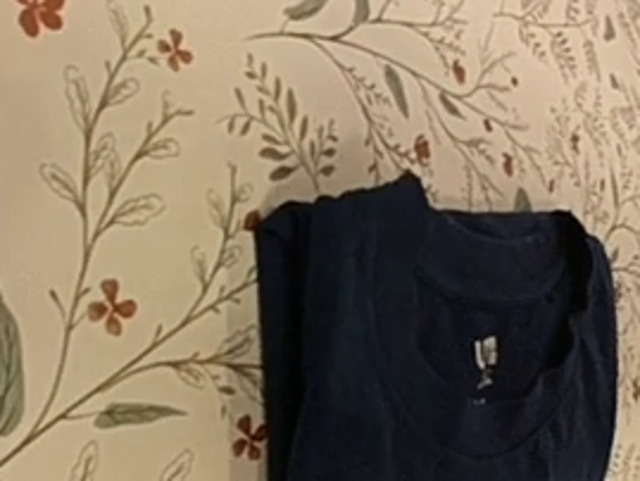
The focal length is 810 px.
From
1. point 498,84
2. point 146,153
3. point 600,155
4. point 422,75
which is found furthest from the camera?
point 600,155

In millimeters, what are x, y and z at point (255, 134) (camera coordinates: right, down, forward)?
(-20, -33, 247)

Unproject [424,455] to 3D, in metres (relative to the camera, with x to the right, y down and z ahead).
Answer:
(0.036, 0.073, 0.268)

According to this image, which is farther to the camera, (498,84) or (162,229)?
(498,84)

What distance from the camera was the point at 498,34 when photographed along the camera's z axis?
39.0 cm

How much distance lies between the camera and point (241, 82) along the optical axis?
245mm

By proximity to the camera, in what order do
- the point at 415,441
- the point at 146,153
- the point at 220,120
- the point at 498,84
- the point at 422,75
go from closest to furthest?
the point at 146,153 < the point at 220,120 < the point at 415,441 < the point at 422,75 < the point at 498,84

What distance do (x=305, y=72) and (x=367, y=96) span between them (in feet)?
0.12

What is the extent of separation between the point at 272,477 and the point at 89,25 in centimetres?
14.1

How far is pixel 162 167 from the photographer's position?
218mm

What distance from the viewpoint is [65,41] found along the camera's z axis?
0.20m

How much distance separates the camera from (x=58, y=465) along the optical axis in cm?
18.4

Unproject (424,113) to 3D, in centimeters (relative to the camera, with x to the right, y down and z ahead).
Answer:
(4.3, -5.2, 32.6)

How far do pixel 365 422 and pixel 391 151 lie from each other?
109 millimetres

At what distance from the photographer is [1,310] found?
176 millimetres

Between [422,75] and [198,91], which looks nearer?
[198,91]

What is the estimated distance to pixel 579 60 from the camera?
0.48 meters

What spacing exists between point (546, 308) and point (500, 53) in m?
0.13

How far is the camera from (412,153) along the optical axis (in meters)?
0.32

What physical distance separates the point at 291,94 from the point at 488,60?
0.15m

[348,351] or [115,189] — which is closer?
[115,189]

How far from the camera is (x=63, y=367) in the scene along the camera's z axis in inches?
7.38

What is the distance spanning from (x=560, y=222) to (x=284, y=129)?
15.8cm
